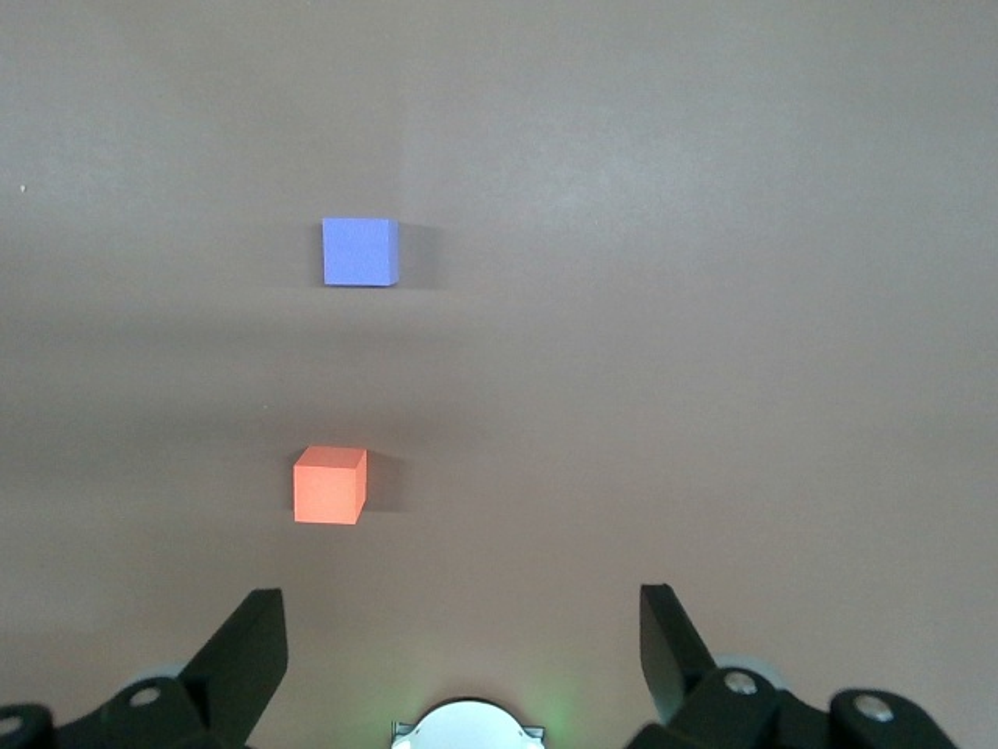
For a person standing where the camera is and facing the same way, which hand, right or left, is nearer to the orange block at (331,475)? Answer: left
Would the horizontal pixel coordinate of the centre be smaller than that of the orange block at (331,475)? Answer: no
